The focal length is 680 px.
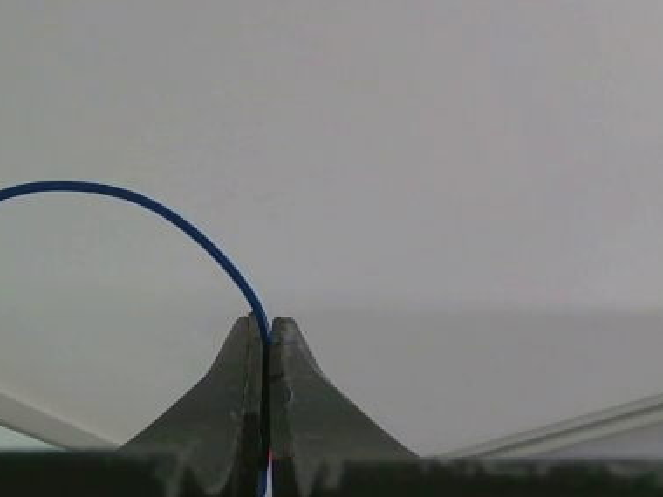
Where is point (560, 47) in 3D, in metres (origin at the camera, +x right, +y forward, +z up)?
(0.108, 0.333, 0.095)

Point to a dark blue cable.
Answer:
[68, 187]

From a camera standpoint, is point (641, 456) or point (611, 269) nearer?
point (611, 269)

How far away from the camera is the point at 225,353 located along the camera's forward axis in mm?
120

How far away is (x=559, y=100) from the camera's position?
14.38 inches

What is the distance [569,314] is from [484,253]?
17.4cm

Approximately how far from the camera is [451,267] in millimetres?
495

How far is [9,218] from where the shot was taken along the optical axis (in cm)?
34.6

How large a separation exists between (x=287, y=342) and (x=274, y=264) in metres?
0.314

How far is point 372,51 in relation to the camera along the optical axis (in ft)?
1.010

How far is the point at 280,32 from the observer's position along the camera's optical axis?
287mm

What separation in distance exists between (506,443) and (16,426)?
67.3 cm

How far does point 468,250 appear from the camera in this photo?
0.478m

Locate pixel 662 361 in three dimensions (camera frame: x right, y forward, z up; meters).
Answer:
(0.374, 0.803, -0.129)

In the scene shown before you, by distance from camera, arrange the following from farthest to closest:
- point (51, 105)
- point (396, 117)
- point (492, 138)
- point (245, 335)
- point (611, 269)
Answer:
1. point (611, 269)
2. point (492, 138)
3. point (396, 117)
4. point (51, 105)
5. point (245, 335)

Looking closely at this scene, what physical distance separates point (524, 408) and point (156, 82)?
687 millimetres

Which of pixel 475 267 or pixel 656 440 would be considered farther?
pixel 656 440

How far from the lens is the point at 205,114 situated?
0.316 meters
